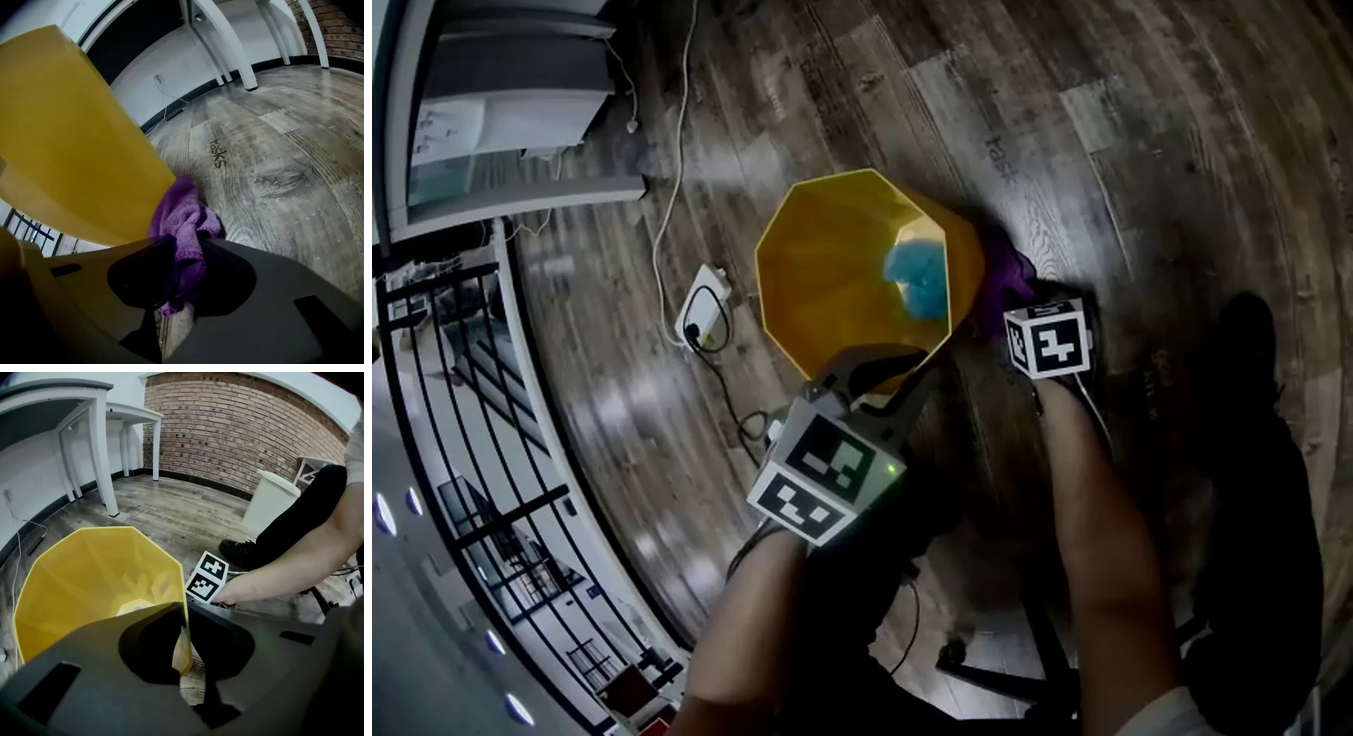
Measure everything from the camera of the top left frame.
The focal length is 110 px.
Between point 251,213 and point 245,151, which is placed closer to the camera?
point 251,213

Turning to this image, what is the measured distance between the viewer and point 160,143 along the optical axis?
1.619ft

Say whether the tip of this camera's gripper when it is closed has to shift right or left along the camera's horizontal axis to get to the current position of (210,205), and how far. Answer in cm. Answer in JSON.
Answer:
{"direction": "right", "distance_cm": 4.5}

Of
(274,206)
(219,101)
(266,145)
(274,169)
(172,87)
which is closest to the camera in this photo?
(274,206)

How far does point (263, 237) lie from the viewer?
84 mm

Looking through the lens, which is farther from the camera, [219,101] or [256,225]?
[219,101]

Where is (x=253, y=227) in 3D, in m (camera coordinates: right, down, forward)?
(0.076, 0.048, 0.097)

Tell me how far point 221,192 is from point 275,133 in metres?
0.16

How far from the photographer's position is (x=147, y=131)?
1.19m

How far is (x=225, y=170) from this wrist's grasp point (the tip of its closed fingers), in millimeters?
124

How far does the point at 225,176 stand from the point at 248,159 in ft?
0.16

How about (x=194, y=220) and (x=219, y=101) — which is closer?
(x=194, y=220)

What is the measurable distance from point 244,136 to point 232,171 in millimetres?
100

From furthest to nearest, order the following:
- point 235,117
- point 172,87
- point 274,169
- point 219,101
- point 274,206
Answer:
1. point 172,87
2. point 219,101
3. point 235,117
4. point 274,169
5. point 274,206

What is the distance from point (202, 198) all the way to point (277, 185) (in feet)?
0.34

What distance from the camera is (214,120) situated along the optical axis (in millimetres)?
324

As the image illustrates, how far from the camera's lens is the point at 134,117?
118.2cm

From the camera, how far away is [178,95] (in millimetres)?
978

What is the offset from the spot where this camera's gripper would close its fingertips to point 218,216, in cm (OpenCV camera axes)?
(5.1, -1.0, 2.3)

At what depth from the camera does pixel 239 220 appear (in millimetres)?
111

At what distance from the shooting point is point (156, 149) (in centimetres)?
46.0

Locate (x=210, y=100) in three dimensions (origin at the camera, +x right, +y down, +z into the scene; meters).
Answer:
(0.181, -0.518, 0.574)

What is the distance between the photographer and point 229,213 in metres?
0.12

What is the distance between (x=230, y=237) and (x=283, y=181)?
0.308 ft

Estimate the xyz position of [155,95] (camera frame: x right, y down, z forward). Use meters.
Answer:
(-0.295, -0.959, 0.976)

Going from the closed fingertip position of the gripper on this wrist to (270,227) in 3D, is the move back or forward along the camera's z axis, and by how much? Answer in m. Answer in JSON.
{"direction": "back", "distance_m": 0.020}

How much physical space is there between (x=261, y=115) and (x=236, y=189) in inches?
8.86
